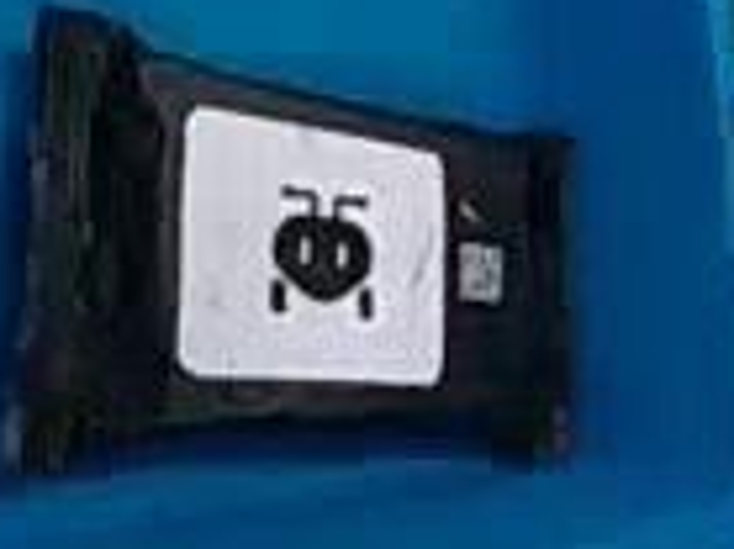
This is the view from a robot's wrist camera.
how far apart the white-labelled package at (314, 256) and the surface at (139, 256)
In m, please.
0.04 m
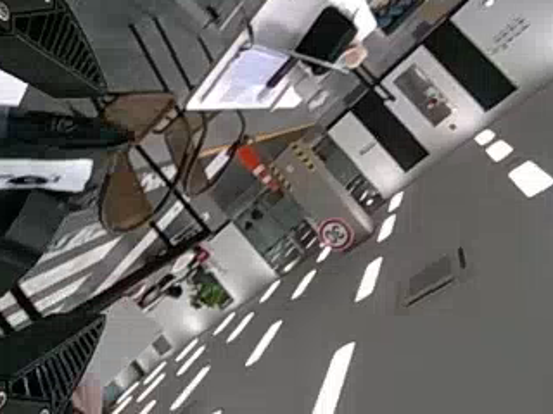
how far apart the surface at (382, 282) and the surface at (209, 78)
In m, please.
4.59 m
